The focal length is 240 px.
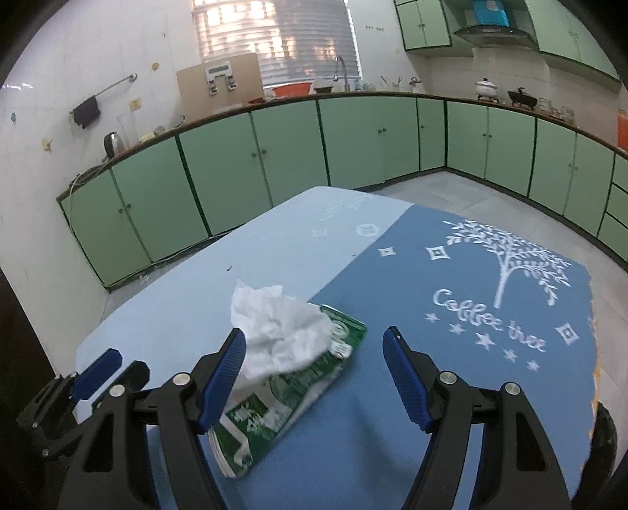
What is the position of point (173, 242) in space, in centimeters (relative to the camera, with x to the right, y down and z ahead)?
(-89.3, -15.5, 133.9)

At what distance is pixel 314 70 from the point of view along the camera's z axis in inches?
62.67

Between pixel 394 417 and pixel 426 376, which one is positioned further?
pixel 394 417

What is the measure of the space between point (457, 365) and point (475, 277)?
0.11 m

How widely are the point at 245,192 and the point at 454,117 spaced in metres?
2.01

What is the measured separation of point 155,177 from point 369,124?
147.6cm

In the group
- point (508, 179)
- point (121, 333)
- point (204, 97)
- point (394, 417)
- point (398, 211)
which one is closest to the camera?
point (394, 417)

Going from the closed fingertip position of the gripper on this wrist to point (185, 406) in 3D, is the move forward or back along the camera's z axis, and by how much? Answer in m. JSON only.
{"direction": "back", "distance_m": 0.070}

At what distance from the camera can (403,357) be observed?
0.09 m

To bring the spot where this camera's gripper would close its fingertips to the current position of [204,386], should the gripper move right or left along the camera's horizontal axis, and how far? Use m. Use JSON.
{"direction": "left", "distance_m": 0.038}

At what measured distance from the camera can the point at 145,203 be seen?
1.13 metres

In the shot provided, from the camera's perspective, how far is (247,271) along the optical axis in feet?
0.98

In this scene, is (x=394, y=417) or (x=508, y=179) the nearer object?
(x=394, y=417)

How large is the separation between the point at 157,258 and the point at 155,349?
1.41 m

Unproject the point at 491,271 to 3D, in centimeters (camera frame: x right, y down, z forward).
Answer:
(20.6, 0.5, 22.4)

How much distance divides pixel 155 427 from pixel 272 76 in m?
2.18

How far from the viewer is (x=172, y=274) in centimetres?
32.6

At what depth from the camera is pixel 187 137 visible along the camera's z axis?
107.2 centimetres

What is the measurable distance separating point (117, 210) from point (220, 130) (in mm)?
781

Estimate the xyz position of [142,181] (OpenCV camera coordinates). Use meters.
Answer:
(-0.984, -0.490, 1.063)

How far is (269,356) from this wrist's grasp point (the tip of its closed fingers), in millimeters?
36

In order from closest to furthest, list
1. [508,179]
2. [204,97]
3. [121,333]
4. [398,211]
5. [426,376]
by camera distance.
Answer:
[426,376] → [121,333] → [398,211] → [204,97] → [508,179]

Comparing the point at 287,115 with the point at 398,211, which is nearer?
the point at 398,211

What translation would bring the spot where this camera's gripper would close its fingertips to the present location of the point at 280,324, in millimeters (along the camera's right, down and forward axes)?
(-23, 1, 23)

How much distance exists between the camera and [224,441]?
0.11 meters

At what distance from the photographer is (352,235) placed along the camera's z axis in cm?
32.7

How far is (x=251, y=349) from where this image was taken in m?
0.14
